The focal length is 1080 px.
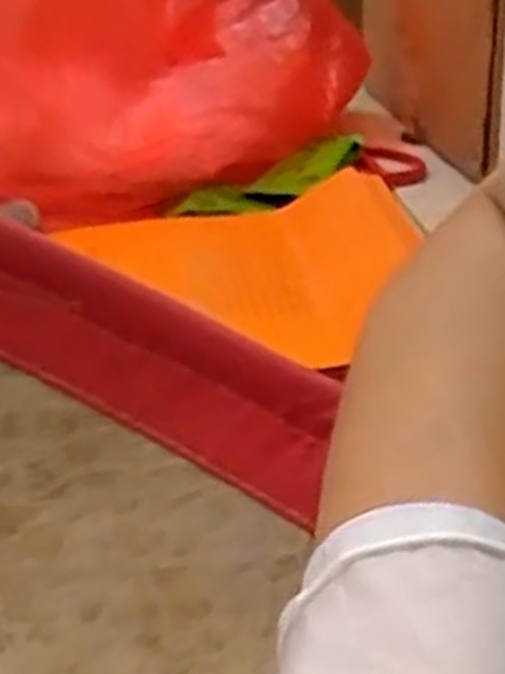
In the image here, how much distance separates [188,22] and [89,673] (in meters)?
0.66

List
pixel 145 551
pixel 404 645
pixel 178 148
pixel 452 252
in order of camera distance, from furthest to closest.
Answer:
pixel 178 148 → pixel 145 551 → pixel 452 252 → pixel 404 645

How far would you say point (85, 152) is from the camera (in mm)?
793

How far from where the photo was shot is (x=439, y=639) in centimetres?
20.7

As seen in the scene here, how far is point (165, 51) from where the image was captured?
877 mm

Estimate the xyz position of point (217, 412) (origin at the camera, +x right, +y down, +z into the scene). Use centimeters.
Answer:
(-1.2, 2.6, 37.5)

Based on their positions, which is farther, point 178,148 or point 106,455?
point 178,148

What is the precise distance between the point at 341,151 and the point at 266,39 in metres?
0.11

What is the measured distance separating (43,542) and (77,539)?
1.2 centimetres

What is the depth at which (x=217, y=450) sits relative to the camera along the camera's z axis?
375mm

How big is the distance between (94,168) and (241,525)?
1.552ft

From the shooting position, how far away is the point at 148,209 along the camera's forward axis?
2.595 feet

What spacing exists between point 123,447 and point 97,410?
16mm

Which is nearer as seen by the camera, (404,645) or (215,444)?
(404,645)

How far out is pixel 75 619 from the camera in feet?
1.19

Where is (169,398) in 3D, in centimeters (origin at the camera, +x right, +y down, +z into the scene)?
(-2.9, 2.2, 37.9)

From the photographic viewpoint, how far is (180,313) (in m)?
0.38

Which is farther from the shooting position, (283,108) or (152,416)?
(283,108)

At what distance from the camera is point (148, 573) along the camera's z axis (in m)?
0.37

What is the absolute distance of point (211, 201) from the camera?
2.597 ft

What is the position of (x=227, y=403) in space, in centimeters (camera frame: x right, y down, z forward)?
(-0.9, 2.3, 37.4)

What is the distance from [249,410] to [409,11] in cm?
64.6

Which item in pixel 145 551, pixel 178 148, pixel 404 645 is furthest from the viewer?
pixel 178 148
